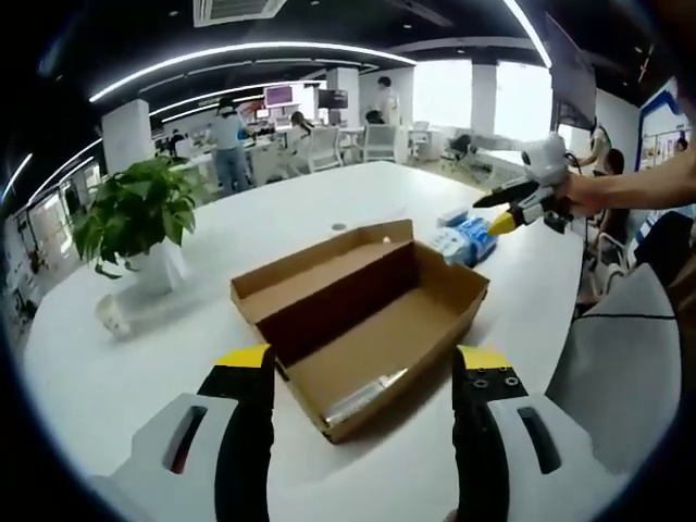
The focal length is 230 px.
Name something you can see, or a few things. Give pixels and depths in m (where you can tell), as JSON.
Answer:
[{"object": "shoe box", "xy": [359, 315], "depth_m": 0.362}, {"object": "potted plant", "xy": [137, 216]}, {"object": "white table", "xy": [359, 195], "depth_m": 0.835}]

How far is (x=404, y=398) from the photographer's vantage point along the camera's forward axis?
247 millimetres

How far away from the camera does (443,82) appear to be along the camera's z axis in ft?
13.291

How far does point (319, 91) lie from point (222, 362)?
4.020 metres

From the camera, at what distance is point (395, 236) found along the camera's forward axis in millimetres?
432

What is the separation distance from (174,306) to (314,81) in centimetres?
715.4

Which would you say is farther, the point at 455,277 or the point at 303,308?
the point at 455,277

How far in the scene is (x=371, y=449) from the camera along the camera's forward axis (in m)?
0.192

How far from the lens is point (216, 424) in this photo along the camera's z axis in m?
0.045

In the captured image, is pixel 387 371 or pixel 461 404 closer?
pixel 461 404

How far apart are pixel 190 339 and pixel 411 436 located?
0.378m

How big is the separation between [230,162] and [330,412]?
2.818 m

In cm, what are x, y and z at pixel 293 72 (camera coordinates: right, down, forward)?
(-179.9, -504.6, 478.9)

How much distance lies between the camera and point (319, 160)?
261.7cm

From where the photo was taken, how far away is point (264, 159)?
2779 mm

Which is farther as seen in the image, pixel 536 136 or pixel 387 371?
pixel 536 136

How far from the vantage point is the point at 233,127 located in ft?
6.788

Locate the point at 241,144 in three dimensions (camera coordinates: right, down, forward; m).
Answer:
(-1.406, -1.326, 2.328)
